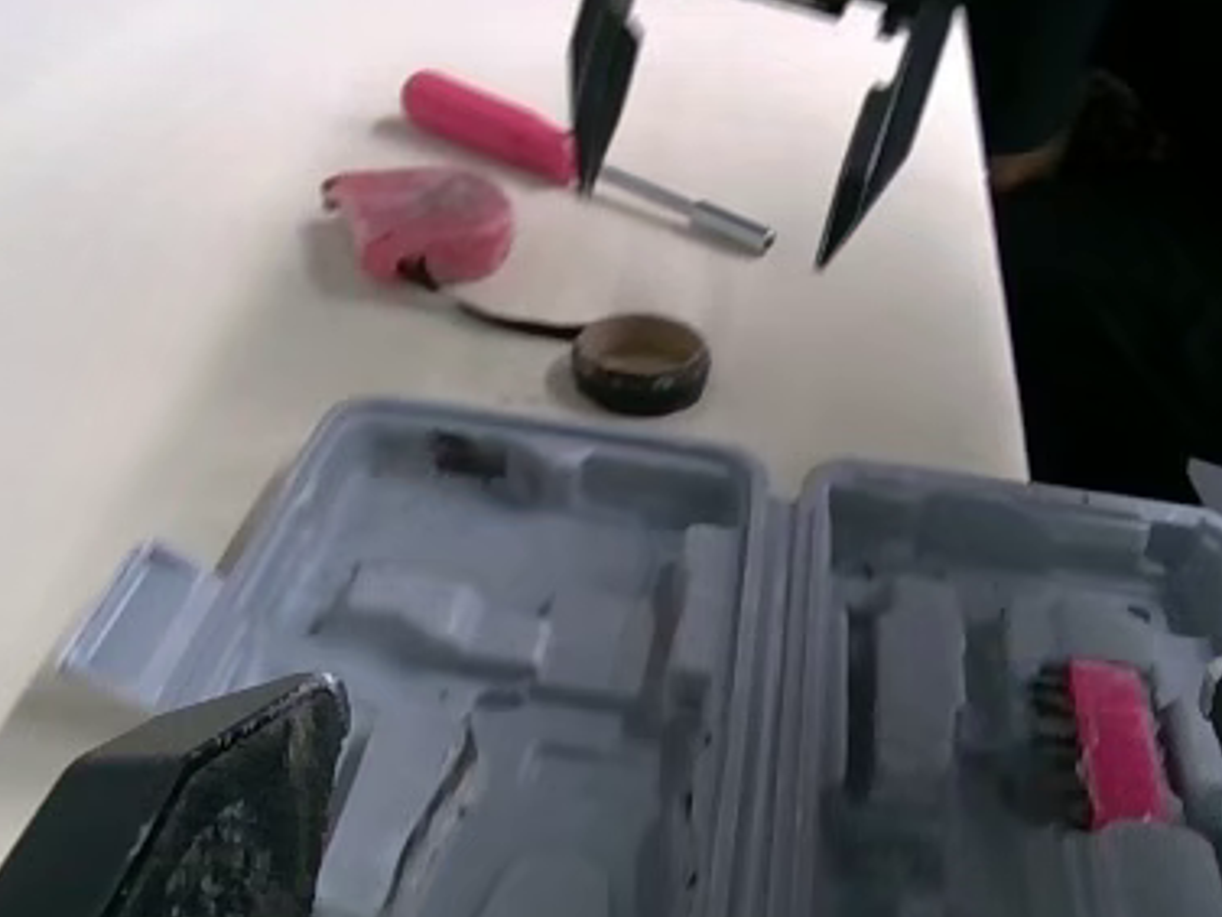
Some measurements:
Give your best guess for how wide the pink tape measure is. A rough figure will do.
55mm

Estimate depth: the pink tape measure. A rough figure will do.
424mm

